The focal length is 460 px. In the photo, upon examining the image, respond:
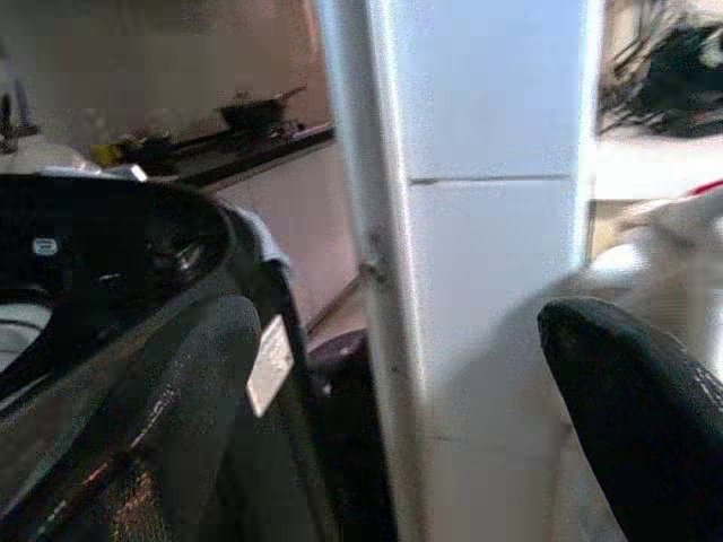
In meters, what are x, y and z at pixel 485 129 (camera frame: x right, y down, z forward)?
(0.087, -0.103, 0.332)

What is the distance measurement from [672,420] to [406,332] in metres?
0.379

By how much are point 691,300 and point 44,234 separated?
0.517 meters

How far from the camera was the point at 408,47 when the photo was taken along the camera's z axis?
1.063 feet

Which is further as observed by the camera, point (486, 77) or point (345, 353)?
point (345, 353)

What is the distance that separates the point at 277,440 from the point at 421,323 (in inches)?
6.57

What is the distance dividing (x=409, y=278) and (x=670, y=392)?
0.347m

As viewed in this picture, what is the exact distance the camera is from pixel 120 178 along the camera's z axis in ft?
1.343

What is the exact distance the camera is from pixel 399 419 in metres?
0.497

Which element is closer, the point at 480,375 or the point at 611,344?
the point at 611,344

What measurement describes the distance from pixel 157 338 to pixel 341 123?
1.017 ft

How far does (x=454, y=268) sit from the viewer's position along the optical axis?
0.394 m

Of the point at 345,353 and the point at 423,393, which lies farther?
the point at 345,353

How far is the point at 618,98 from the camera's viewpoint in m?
0.699

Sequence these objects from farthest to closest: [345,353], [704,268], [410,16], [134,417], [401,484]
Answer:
[345,353] → [401,484] → [410,16] → [704,268] → [134,417]

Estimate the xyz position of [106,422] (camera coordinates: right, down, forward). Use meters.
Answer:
(-0.034, 0.020, 0.060)

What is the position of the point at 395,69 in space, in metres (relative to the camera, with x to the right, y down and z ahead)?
(0.022, -0.147, 0.332)

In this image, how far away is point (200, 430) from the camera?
0.244 feet

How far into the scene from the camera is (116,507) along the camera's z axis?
57 millimetres

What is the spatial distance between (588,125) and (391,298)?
0.214 m

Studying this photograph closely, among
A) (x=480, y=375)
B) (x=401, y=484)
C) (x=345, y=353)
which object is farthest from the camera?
(x=345, y=353)

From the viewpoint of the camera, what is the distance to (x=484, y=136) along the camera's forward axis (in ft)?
1.099

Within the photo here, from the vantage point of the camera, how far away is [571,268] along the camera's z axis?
0.356m
